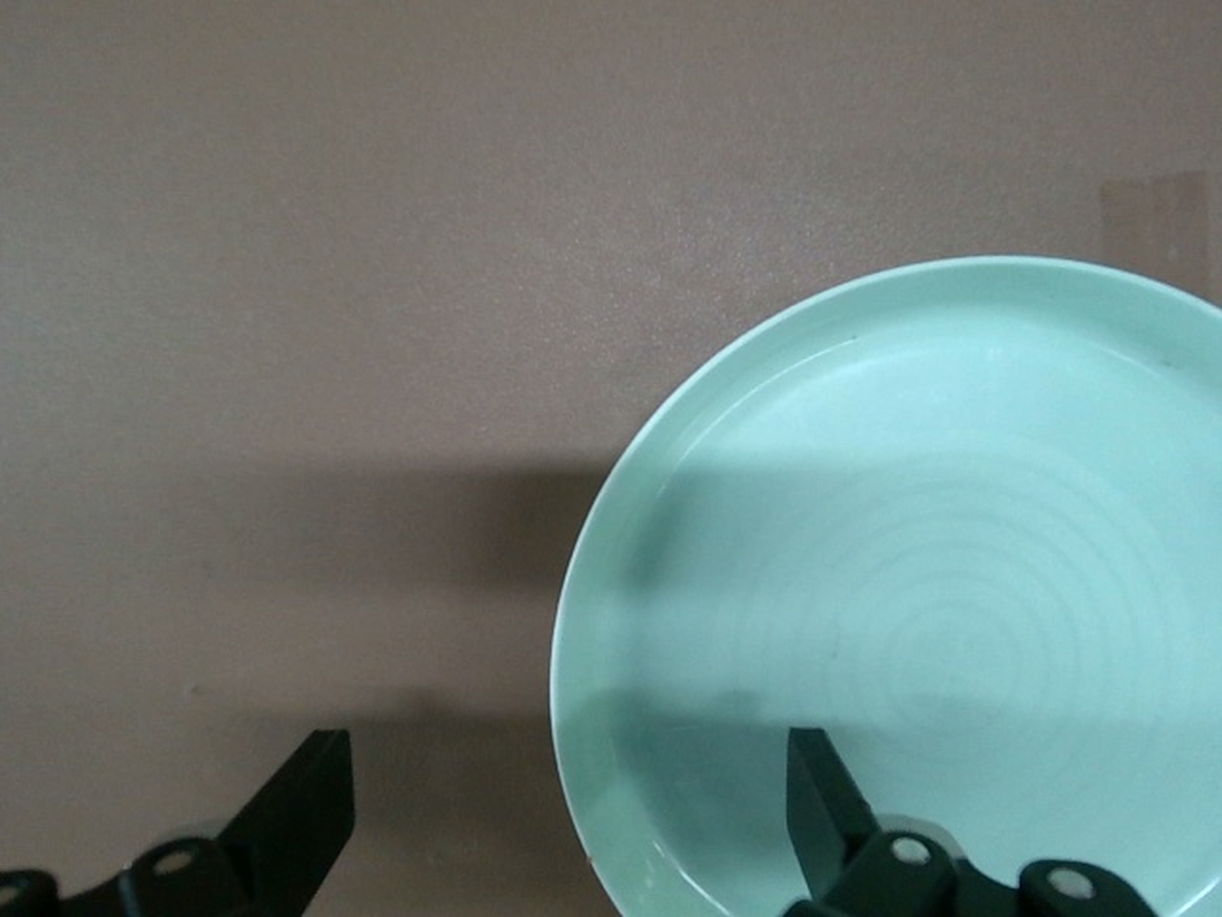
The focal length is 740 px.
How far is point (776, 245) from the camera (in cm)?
16.8
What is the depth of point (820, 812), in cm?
12.3
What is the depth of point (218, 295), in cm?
17.6
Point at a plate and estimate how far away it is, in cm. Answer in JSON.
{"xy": [919, 524], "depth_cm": 17.0}
